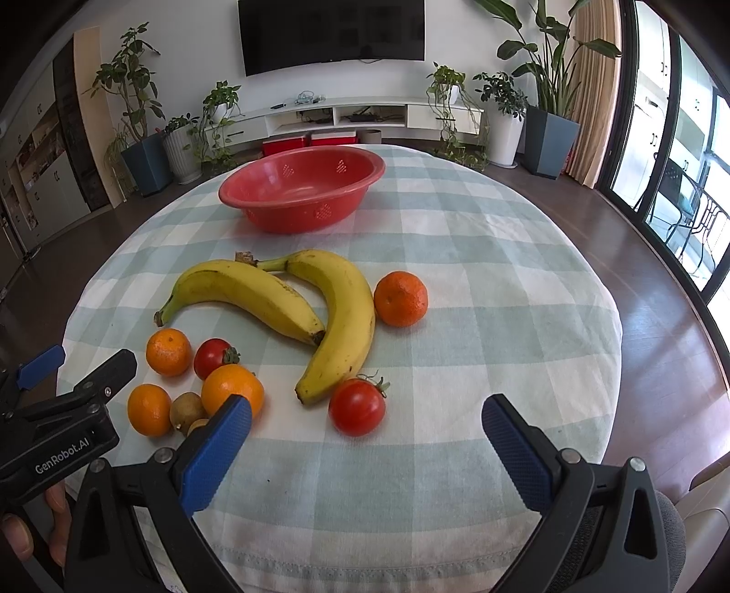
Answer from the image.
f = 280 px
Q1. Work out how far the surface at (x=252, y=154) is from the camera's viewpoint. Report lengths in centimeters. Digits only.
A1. 185.1

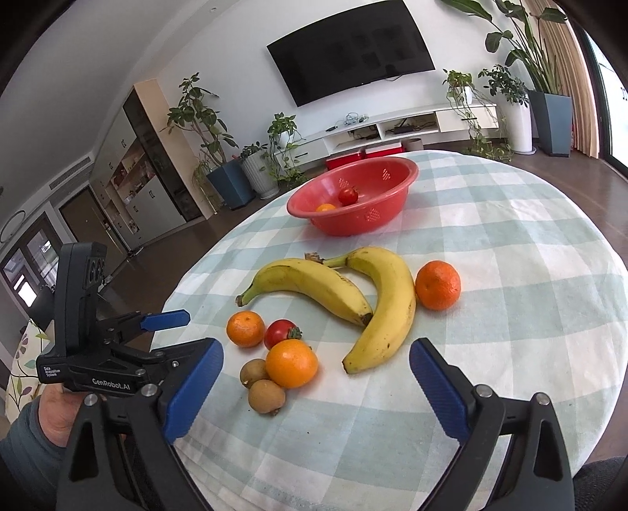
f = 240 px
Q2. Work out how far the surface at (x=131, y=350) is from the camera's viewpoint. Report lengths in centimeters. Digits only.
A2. 12.7

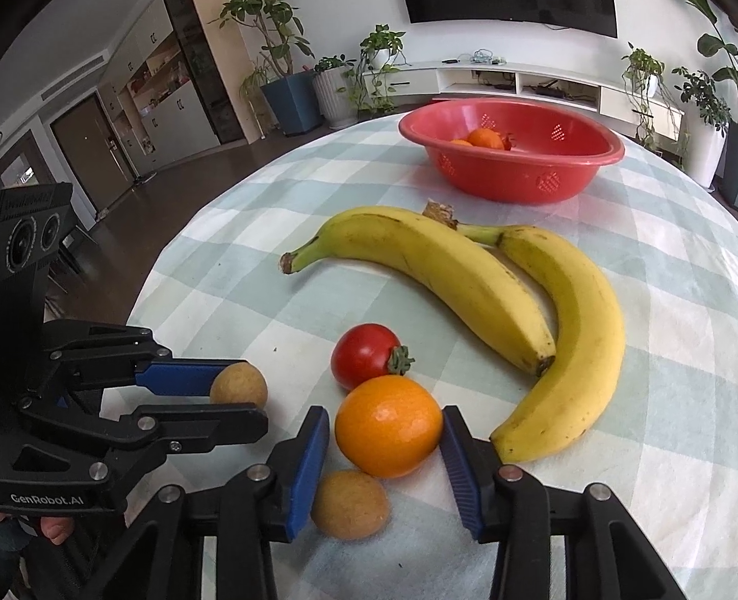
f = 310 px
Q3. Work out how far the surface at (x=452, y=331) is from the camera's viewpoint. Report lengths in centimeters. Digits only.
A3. 15.2

